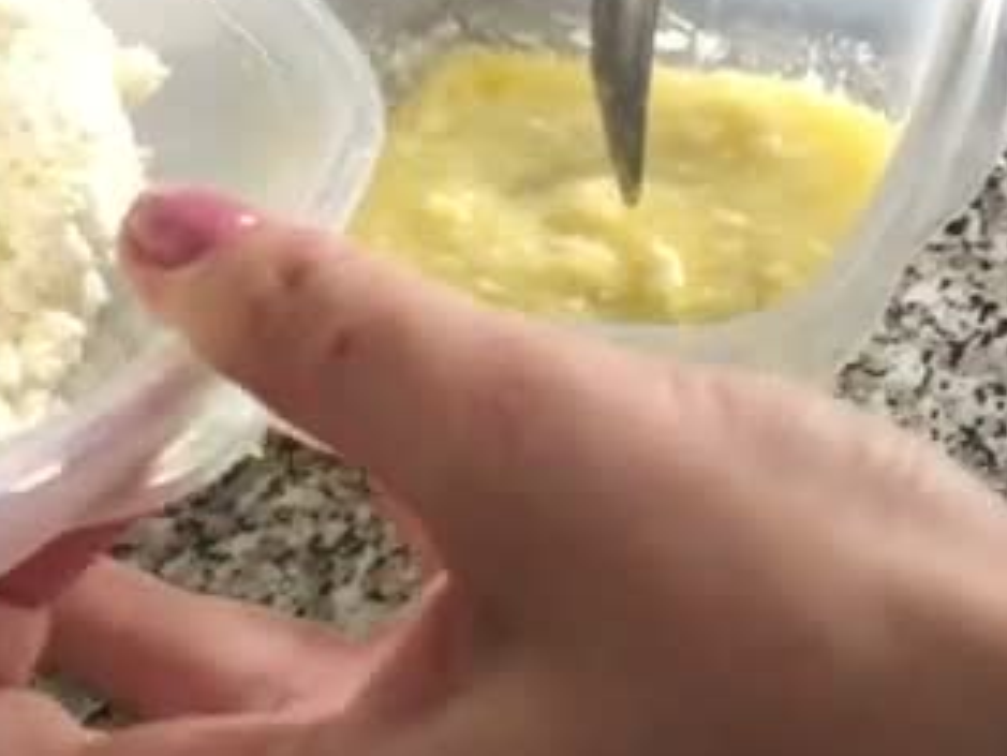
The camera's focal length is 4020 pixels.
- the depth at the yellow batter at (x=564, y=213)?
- approx. 41.7 in
